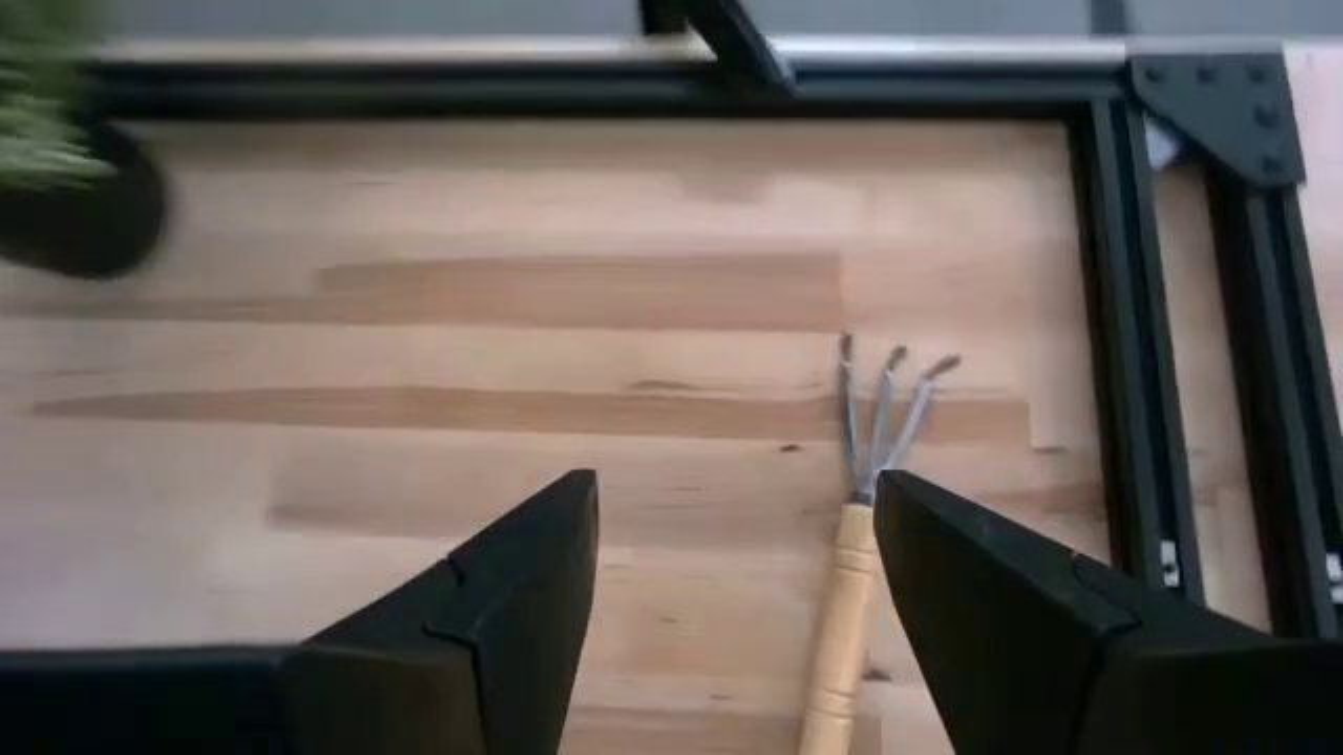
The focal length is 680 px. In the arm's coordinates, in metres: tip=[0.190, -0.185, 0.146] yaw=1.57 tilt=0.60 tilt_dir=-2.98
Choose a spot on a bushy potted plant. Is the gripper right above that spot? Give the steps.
Bushy potted plant: pixel (57, 147)
Spot straight below the gripper: (757, 519)
Error right in the picture ~ -0.192 m
Error up in the picture ~ 0.098 m
Picture right, in the arm's axes = (cos(yaw), sin(yaw)) = (cos(1.57), sin(1.57)) = (0.001, 1.000)
Picture up, in the arm's axes = (-sin(yaw), cos(yaw)) = (-1.000, 0.001)
Move = error right * picture right + error up * picture up = -0.192 * (0.001, 1.000) + 0.098 * (-1.000, 0.001) = (-0.098, -0.192) m
Target = tip + move = (0.190, -0.185) + (-0.098, -0.192) = (0.092, -0.377) m
Distance to move = sqrt((-0.098)**2 + (-0.192)**2) = 0.216 m
Lined up (within 0.02 m)? 0.216 >= 0.02, so no
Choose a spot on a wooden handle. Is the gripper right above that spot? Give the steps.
Wooden handle: pixel (842, 642)
Spot straight below the gripper: (757, 519)
Error right in the picture ~ 0.031 m
Error up in the picture ~ -0.046 m
Picture right, in the arm's axes = (cos(yaw), sin(yaw)) = (cos(1.57), sin(1.57)) = (0.001, 1.000)
Picture up, in the arm's axes = (-sin(yaw), cos(yaw)) = (-1.000, 0.001)
Move = error right * picture right + error up * picture up = 0.031 * (0.001, 1.000) + (-0.046) * (-1.000, 0.001) = (0.046, 0.031) m
Target = tip + move = (0.190, -0.185) + (0.046, 0.031) = (0.236, -0.154) m
Distance to move = sqrt(0.046**2 + 0.031**2) = 0.055 m
Lined up (within 0.02 m)? 0.055 >= 0.02, so no
